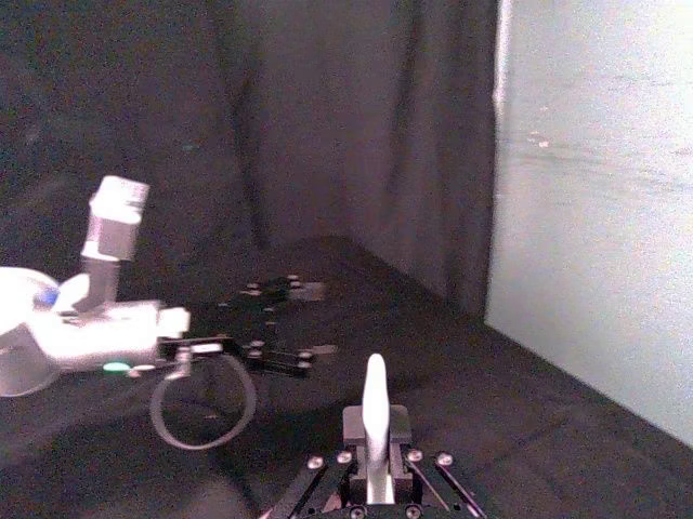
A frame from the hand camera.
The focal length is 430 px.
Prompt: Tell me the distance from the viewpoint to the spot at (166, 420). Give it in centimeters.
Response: 43.6 cm.

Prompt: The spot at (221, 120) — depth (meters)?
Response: 0.734 m.

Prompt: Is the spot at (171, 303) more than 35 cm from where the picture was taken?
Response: Yes.

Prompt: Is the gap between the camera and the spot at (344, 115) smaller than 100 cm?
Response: Yes.

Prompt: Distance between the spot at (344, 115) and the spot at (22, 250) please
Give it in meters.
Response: 0.602 m.

